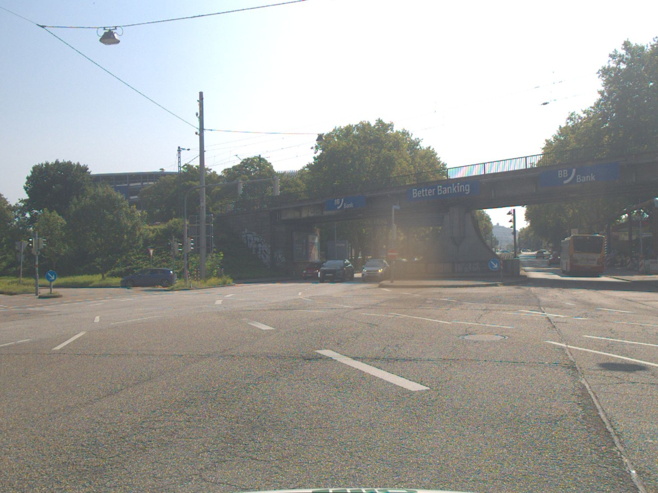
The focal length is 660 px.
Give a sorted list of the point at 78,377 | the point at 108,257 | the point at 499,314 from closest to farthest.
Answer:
the point at 78,377, the point at 499,314, the point at 108,257

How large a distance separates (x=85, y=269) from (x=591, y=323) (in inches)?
2640

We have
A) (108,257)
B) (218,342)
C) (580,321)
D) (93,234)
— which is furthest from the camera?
(108,257)

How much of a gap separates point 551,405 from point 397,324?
6960mm

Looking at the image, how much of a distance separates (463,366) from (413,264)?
3652 cm

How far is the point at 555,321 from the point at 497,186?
31.7 meters

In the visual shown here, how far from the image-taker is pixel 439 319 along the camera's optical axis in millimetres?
13948

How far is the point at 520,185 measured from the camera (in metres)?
43.1

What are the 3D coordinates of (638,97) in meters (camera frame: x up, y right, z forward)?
(15.34, 33.38, 71.45)

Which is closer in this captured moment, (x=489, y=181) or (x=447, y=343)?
(x=447, y=343)

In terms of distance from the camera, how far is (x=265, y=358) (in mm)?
9155

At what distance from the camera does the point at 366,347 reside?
9.95m

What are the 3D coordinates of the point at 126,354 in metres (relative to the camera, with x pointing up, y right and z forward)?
(-1.56, -3.04, 10.01)

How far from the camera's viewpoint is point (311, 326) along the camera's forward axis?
12892mm

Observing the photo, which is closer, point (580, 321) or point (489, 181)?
point (580, 321)

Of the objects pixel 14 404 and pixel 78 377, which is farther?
pixel 78 377

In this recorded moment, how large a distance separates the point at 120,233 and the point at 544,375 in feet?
188

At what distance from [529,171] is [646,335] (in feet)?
107

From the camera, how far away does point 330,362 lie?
8.65m

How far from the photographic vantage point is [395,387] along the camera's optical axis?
23.2 ft

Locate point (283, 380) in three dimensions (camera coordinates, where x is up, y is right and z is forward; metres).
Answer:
(-1.46, -0.51, 7.58)

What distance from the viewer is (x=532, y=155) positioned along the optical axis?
4117 cm

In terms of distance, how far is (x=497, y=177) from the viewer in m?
43.1
